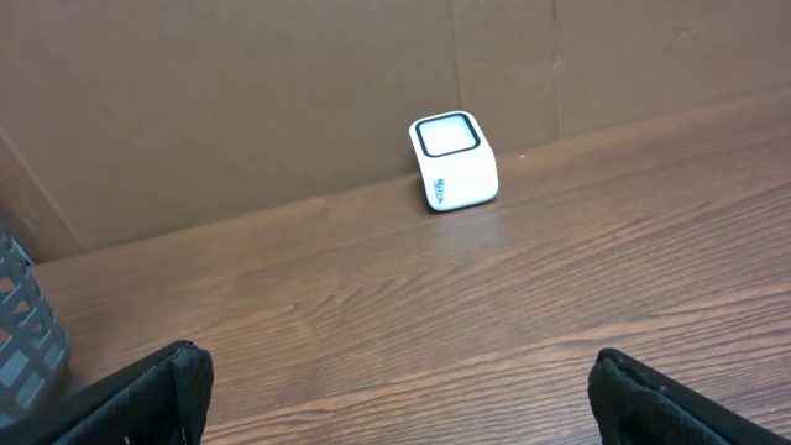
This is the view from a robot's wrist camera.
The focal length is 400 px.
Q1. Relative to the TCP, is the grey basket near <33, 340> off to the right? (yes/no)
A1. No.

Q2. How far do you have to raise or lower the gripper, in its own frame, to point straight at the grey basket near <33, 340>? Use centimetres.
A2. Down by 14 cm.

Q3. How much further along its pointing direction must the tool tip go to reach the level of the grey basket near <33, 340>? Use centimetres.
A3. 16 cm.

